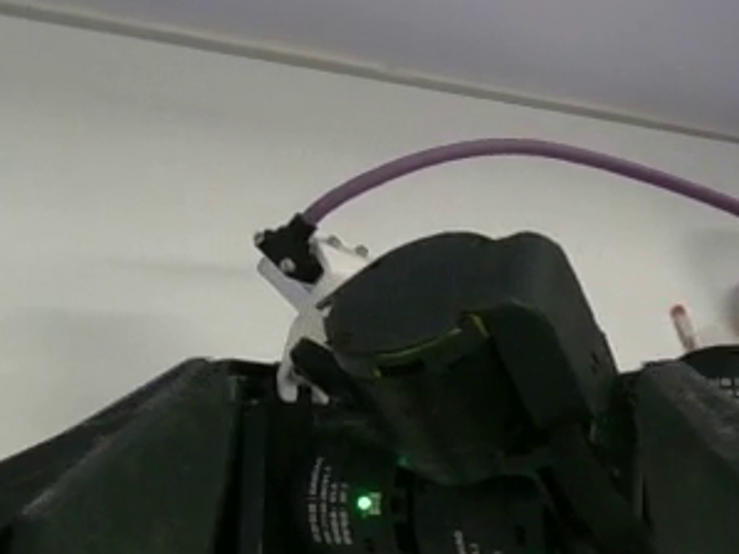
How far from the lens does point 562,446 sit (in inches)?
10.60

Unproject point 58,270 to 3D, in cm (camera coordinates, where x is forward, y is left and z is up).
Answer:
(54.8, 16.9, 0.4)

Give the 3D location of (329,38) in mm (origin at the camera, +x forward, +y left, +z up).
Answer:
(814, 31, 199)

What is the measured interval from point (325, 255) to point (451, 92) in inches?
19.43

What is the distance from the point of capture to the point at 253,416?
339mm

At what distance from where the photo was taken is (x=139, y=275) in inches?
22.28

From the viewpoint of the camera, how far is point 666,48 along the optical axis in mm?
904

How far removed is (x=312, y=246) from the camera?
0.374 meters

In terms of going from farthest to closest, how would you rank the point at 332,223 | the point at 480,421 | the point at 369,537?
the point at 332,223 → the point at 369,537 → the point at 480,421

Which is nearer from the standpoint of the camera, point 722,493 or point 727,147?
point 722,493

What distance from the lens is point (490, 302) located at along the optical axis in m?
0.249

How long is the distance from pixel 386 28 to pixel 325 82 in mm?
88

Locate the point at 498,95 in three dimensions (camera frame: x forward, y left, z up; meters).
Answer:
(0.865, -0.117, 0.164)

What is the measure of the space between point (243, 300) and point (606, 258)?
0.309 meters

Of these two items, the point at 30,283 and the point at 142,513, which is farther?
the point at 30,283

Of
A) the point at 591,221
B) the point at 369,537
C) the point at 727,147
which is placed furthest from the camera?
the point at 727,147

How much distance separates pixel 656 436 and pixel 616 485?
0.519 ft

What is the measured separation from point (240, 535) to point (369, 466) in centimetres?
5.2

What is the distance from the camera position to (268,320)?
578 mm

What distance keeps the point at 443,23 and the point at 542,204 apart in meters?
0.186

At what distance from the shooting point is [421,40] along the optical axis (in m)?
0.834

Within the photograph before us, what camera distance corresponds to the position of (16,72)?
648 mm

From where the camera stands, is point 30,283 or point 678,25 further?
point 678,25
